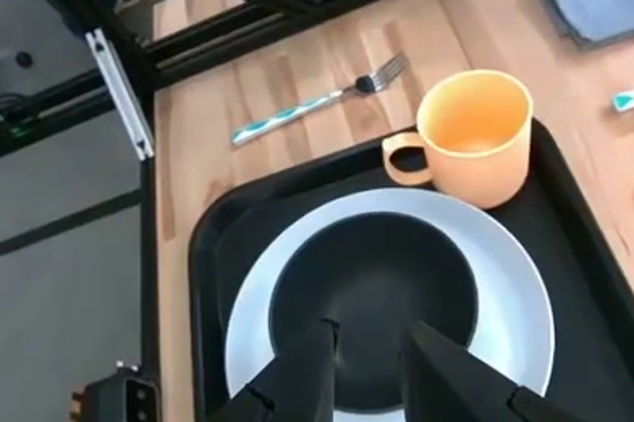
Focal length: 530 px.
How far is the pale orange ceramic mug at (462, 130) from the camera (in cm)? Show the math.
True span ≈ 9.9 cm
Opposite edges: (445, 192), (480, 69)
Apparent span = √((480 - 445)² + (192 - 69)²) = 128 px
Depth = focal length × true span / apparent span = 530 × 9.9 / 128 = 41.0 cm
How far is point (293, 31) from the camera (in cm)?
65.3
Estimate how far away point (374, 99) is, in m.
0.56
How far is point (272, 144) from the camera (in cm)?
58.2
